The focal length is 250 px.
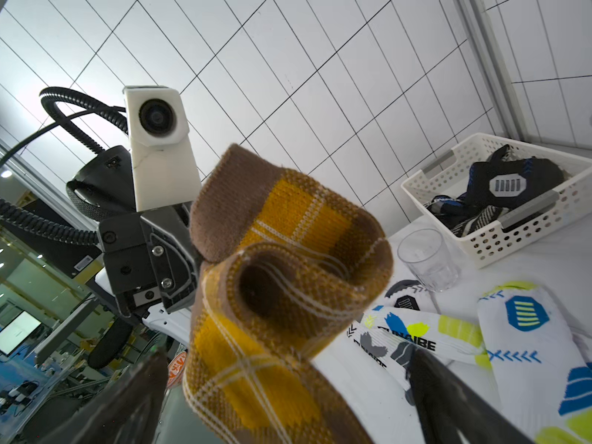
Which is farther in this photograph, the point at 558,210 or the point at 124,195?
the point at 558,210

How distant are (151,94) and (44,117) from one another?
714mm

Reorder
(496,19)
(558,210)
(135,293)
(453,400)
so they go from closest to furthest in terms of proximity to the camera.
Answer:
(453,400) < (135,293) < (558,210) < (496,19)

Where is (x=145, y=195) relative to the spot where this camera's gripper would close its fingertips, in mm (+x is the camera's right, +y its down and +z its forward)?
(-101, -67, 72)

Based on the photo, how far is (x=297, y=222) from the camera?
8.9 centimetres

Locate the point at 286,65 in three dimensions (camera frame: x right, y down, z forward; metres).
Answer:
(-0.023, -0.340, 0.578)

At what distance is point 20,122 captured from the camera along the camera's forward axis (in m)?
0.59

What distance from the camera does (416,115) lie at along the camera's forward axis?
63.8 centimetres

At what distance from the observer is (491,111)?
0.64 meters

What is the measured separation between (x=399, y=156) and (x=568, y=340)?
473mm

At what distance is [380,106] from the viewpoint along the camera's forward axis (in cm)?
62.6

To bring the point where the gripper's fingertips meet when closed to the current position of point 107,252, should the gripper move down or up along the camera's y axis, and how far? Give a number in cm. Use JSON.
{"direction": "up", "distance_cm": 3.2}

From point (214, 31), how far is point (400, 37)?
0.42 metres

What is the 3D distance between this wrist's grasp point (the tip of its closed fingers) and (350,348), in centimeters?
48.9

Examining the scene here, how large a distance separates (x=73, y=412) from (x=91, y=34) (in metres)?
3.64

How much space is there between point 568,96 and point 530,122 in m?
0.11

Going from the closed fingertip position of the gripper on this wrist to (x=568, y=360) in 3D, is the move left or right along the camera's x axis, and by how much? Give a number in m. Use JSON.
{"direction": "right", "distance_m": 0.316}

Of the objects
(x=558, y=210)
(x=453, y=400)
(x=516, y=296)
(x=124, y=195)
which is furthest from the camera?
(x=558, y=210)

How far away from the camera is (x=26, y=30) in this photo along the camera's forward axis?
52.0 centimetres

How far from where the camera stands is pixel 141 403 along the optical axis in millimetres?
77

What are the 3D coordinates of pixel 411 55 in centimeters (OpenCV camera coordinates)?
(26.6, -36.0, 58.7)

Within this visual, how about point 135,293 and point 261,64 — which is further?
point 261,64

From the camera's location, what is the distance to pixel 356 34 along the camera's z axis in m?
0.56

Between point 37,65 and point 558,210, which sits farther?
point 37,65

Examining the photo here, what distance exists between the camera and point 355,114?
628 mm

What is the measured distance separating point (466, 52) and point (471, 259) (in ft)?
1.50

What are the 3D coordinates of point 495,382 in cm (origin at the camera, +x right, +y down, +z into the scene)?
(26.8, 20.2, 34.6)
